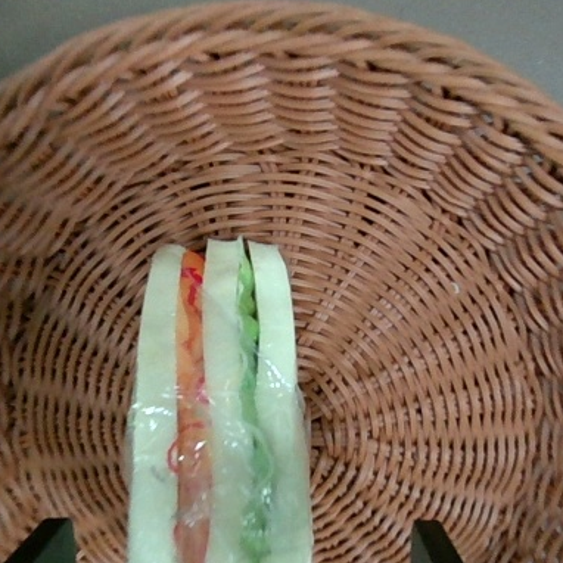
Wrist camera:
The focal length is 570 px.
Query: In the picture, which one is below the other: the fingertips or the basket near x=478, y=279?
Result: the fingertips
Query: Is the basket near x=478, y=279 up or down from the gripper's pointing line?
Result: up
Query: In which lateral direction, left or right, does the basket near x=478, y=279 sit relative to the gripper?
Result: right
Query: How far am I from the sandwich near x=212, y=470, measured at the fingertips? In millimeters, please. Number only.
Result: 20
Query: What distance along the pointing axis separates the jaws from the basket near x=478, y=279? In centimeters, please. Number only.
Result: 7.1
